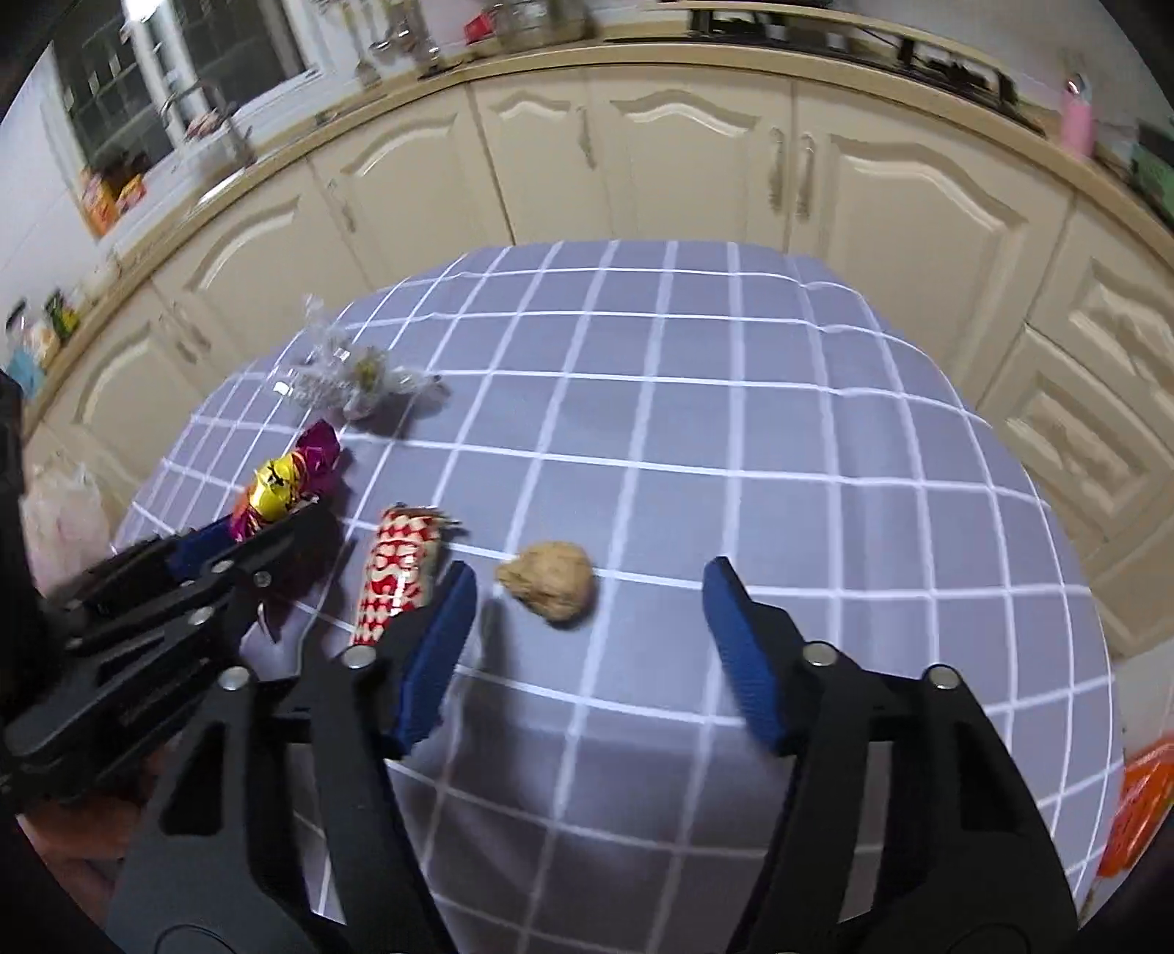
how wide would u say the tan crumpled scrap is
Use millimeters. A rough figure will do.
22 mm.
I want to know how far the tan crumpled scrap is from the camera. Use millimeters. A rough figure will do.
115 mm.
